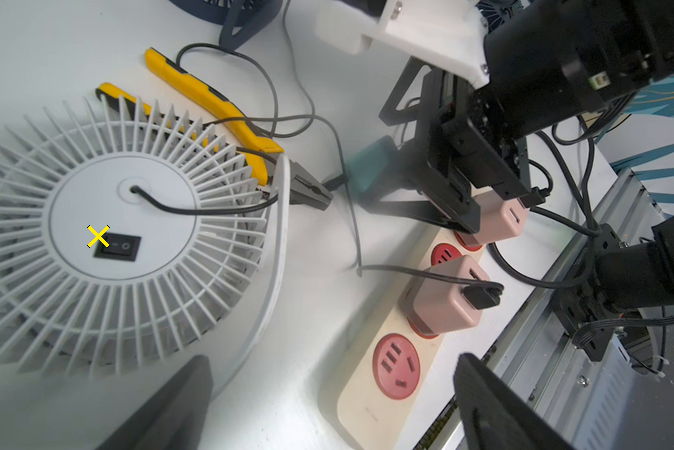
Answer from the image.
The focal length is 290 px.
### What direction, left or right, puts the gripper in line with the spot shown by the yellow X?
Left

